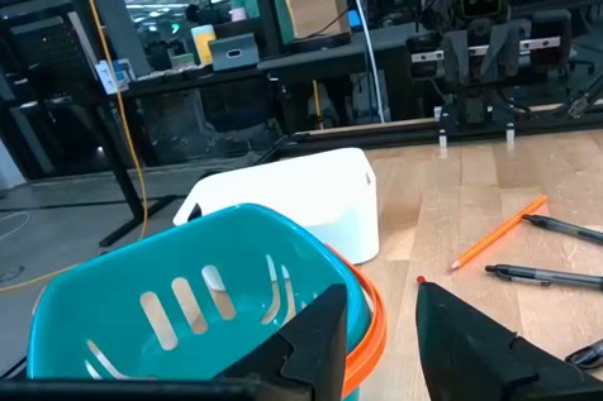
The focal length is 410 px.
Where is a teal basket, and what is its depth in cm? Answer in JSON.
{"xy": [167, 308], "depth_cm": 35.1}
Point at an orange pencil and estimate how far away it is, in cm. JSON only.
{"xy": [468, 254], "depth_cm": 38.9}
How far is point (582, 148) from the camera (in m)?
0.582
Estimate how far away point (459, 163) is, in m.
0.607
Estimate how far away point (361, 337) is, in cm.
19.8
